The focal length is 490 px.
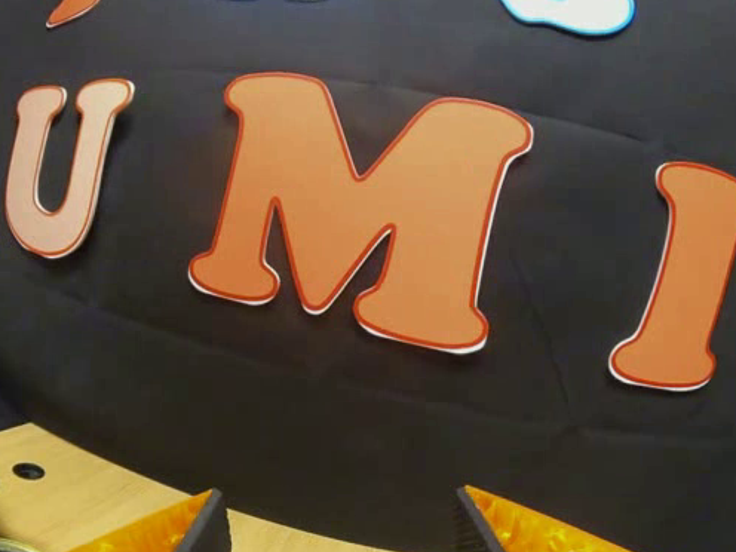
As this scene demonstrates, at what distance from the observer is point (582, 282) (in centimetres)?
47.0

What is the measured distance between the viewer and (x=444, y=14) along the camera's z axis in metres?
0.48

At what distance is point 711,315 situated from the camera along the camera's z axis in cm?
44.4

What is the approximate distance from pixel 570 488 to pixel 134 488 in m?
0.61

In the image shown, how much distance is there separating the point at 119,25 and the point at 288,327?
1.952ft

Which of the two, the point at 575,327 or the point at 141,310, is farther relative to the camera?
the point at 141,310

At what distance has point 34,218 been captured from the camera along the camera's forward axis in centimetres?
58.6

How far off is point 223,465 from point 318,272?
13.14 inches

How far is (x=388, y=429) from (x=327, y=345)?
0.13 meters

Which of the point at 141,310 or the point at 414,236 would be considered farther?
the point at 141,310

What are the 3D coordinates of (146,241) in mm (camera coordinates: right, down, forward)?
(-278, -51, 552)

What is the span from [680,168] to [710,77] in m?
0.16

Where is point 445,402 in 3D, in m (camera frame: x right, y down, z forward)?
(0.088, 0.159, 0.507)

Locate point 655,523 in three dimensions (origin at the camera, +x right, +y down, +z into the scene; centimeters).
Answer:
(40.0, 37.5, 47.5)

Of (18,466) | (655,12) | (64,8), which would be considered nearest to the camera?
(655,12)

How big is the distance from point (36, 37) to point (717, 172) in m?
1.10

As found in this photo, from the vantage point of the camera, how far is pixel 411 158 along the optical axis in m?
0.49

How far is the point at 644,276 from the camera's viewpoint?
0.46m

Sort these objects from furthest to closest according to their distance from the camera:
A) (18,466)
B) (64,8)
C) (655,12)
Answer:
(64,8), (18,466), (655,12)

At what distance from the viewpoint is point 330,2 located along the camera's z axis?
20.20 inches

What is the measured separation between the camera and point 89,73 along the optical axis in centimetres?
57.6

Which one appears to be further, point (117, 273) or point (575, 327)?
point (117, 273)

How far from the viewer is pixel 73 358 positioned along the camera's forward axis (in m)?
0.59
